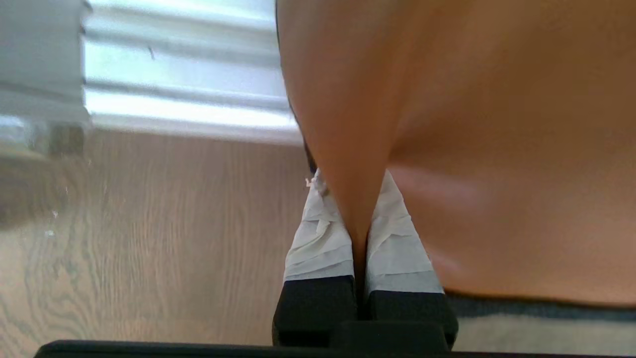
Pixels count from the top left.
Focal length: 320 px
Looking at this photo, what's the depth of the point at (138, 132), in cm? 33.7 cm
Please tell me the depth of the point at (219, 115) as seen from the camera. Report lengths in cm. 29.1 cm
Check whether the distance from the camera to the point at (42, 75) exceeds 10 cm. yes
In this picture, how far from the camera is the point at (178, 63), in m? 0.278 m
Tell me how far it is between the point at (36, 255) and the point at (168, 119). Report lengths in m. 0.205 m
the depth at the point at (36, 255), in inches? 12.8 in
